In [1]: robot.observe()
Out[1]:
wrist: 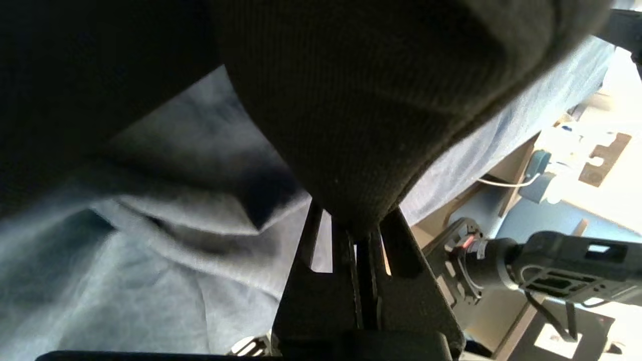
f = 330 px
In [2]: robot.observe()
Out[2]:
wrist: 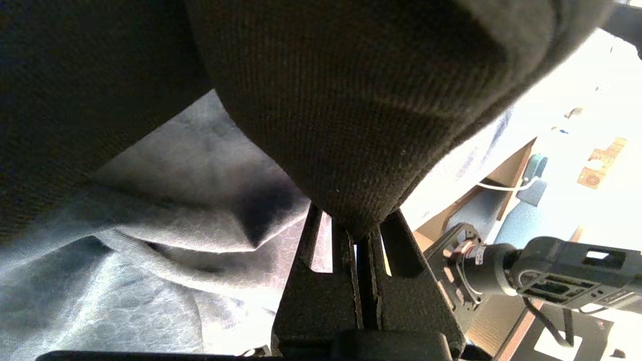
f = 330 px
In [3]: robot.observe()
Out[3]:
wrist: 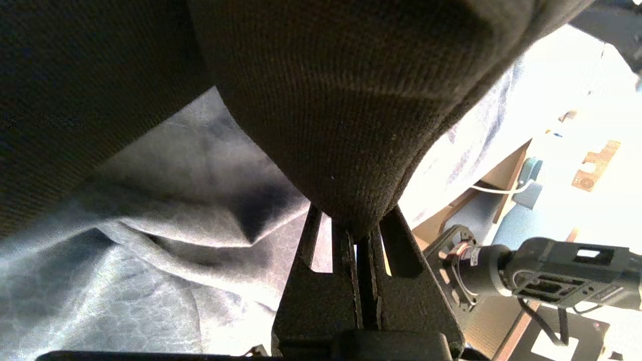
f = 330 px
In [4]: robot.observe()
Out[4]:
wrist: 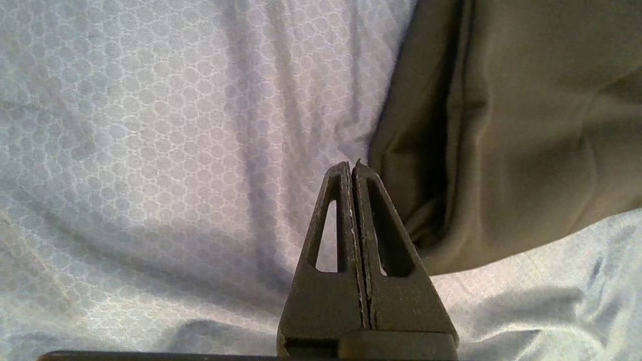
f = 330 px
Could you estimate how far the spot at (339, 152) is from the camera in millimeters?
210 millimetres

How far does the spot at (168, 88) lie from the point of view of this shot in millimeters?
156 millimetres

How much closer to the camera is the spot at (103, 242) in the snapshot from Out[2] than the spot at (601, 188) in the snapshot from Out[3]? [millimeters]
1255 millimetres

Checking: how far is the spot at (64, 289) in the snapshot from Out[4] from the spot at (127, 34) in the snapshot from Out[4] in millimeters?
121 millimetres

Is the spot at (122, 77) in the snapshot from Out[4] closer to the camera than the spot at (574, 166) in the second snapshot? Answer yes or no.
yes

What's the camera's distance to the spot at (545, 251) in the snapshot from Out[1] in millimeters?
448 millimetres

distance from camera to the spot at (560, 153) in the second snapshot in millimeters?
1239 millimetres

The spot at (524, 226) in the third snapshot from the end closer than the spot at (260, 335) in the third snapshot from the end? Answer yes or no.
no

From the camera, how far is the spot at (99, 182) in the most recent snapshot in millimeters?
154 millimetres

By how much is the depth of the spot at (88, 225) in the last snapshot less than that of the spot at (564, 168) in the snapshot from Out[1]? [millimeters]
1141 millimetres

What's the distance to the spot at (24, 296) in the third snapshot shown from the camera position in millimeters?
97 millimetres

